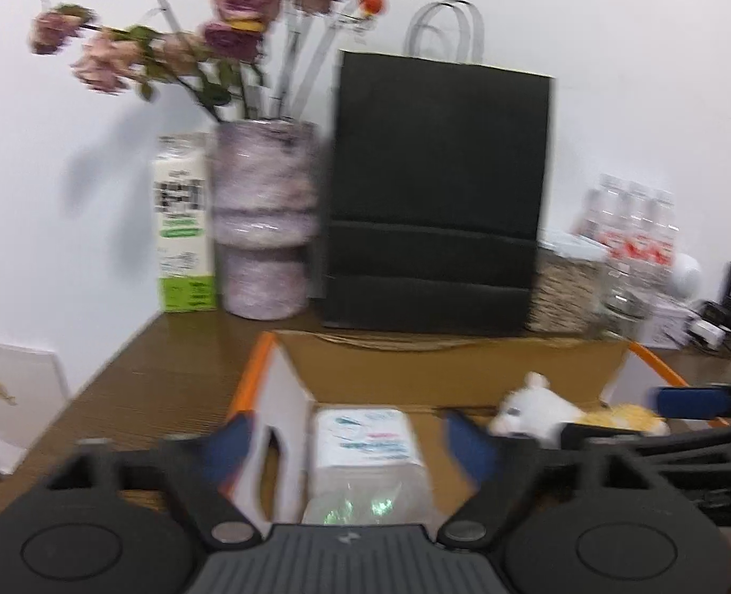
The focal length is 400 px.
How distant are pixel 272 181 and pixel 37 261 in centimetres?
54.3

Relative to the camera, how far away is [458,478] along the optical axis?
251mm

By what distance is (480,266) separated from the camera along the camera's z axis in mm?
457

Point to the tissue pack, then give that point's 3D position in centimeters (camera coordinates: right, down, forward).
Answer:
(367, 444), at (0.1, 8.6, 22.1)

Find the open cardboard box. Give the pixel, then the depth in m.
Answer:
[459, 372], 0.312 m

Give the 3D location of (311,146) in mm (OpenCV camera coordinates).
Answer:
(-62, -175, 436)

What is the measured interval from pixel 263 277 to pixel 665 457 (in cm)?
44.4

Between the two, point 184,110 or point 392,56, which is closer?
point 392,56

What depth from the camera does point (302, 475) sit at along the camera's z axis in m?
0.236

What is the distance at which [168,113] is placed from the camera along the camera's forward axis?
0.495m

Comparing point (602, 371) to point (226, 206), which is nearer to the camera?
point (602, 371)

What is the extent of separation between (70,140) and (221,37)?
16.58 inches

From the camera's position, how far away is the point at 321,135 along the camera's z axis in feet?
1.598

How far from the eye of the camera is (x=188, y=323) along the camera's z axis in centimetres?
46.3

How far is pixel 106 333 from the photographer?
613mm

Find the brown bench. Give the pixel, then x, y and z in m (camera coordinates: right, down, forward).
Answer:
(152, 382), at (-0.204, 0.081, 0.335)

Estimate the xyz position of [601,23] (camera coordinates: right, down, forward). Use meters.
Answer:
(0.377, -0.439, 0.432)

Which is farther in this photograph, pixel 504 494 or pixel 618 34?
pixel 618 34

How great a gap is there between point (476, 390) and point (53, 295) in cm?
74.5

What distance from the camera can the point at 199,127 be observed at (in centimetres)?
50.4
